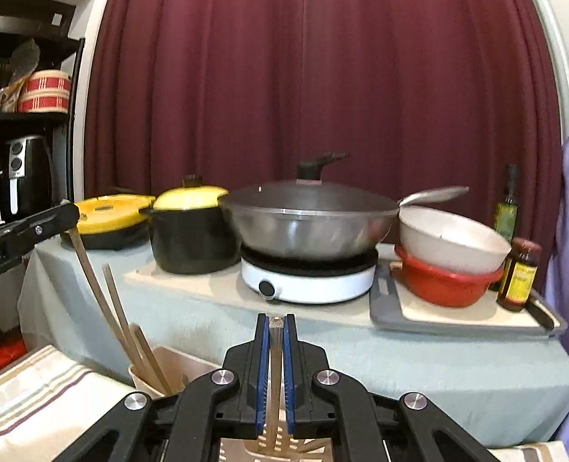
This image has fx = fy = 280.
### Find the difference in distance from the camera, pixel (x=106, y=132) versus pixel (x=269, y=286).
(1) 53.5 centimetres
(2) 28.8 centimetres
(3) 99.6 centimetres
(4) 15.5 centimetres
1

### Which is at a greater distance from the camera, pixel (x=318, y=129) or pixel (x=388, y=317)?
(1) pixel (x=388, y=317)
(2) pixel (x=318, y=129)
2

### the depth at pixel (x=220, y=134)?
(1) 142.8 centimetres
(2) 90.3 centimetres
2

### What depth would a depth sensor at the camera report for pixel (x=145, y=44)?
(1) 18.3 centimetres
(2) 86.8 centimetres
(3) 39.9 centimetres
2

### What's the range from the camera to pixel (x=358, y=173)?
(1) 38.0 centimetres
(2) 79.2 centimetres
2

